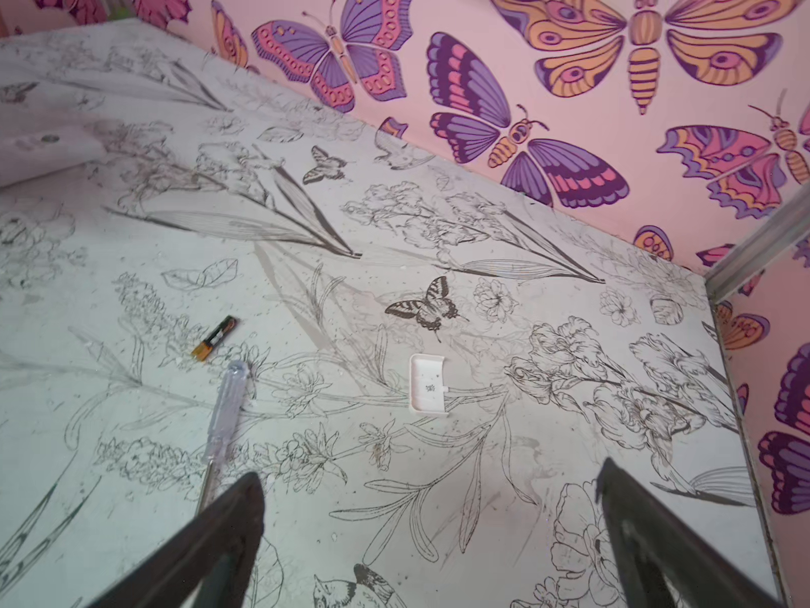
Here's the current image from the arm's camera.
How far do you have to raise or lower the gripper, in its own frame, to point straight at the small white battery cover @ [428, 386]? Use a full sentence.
For the arm to point straight at the small white battery cover @ [428, 386], its up/down shift in the gripper's frame is 12.8 centimetres down.
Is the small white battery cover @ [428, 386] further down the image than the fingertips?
No.
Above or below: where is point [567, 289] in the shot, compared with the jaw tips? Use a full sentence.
Point [567, 289] appears above the jaw tips in the shot.
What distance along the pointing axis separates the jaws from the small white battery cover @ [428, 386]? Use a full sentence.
Measured along the approach axis, the fingertips are short of the small white battery cover by 18.9 centimetres.
